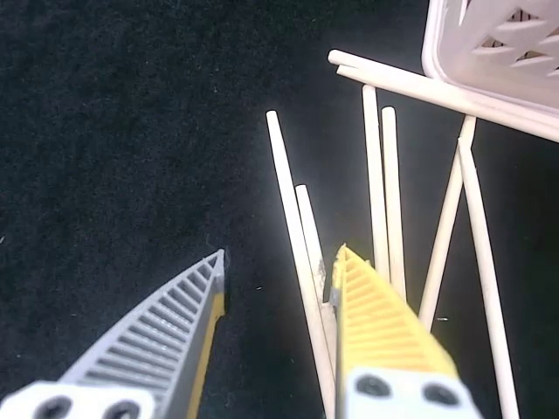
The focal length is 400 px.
What distance is the spot at pixel (547, 235) from the camera at? No need to be exact. Tell me briefly. Close to 17cm.
Camera distance of the spot at pixel (131, 354)? No need to be exact. Tell me briefly. About 9cm from the camera.
Say the depth of the spot at pixel (130, 44). No need to be exact. Tell me briefly. About 19cm from the camera.
I need to know: is the spot at pixel (469, 196) over 42cm from the camera? True or false? false
